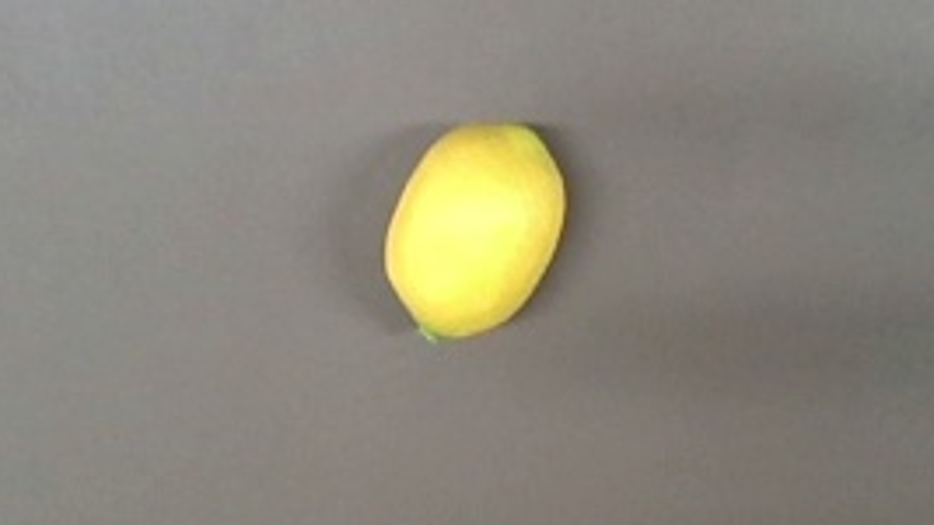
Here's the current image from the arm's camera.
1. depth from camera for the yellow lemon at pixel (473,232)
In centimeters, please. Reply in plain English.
From where the picture was taken, the yellow lemon at pixel (473,232) is about 50 cm away.
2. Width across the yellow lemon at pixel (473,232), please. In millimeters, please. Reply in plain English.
The yellow lemon at pixel (473,232) is roughly 64 mm across.
